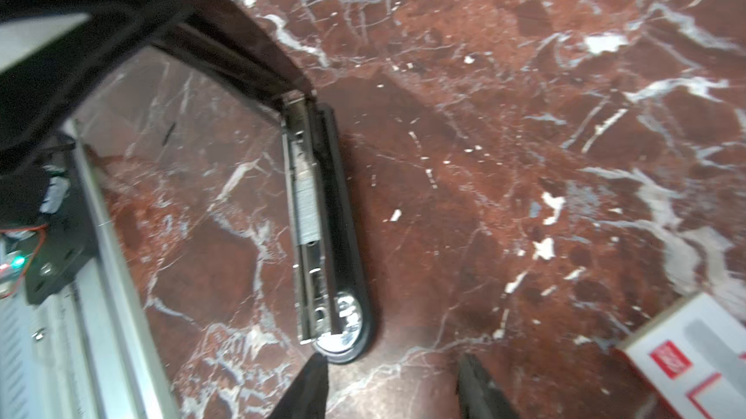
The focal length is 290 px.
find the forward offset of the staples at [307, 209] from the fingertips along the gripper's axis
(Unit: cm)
Approx. 7.1 cm.
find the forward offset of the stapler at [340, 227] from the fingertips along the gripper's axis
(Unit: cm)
Approx. 7.8 cm.
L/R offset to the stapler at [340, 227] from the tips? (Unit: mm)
26 mm left.
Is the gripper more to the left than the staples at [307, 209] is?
no
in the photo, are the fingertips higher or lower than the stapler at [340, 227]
Lower.
